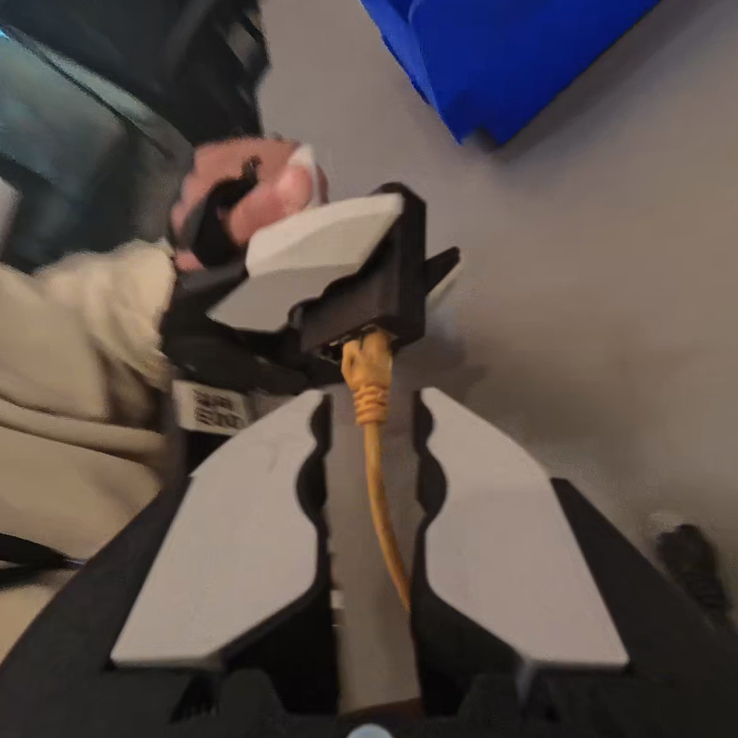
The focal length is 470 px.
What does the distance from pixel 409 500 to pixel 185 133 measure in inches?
44.01

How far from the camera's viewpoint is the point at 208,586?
68 mm

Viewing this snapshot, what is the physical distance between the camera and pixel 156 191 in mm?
3357

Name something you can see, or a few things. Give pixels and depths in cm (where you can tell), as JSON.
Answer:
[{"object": "switch", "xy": [361, 319], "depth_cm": 15.7}, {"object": "plugged cord", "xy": [379, 489]}]

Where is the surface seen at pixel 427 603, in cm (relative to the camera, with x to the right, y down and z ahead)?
(0.9, 3.6, 6.6)

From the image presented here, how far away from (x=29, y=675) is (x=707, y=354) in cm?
23.0

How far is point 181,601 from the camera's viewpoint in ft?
0.21

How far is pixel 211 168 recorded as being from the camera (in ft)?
0.79

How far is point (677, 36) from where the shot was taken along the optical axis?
10.48 inches

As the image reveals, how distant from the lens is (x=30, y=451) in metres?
0.35

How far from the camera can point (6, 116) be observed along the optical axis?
3.91 meters

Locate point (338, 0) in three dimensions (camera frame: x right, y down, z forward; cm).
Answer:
(-3.4, -41.8, 61.5)

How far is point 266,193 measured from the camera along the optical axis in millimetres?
170
